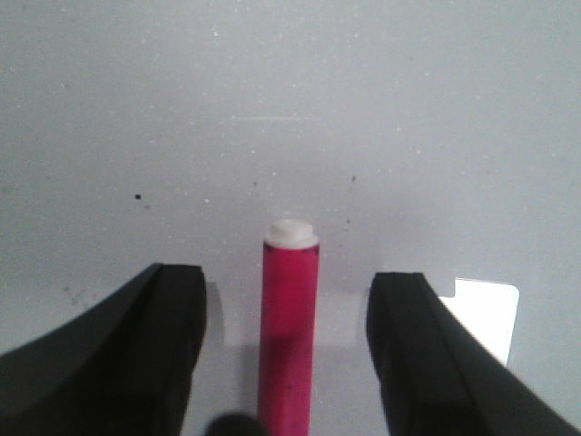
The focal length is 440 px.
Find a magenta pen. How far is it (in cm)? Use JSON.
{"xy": [291, 242], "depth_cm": 12.7}
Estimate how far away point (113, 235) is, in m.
0.134
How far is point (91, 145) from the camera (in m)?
0.132
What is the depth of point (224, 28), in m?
0.128
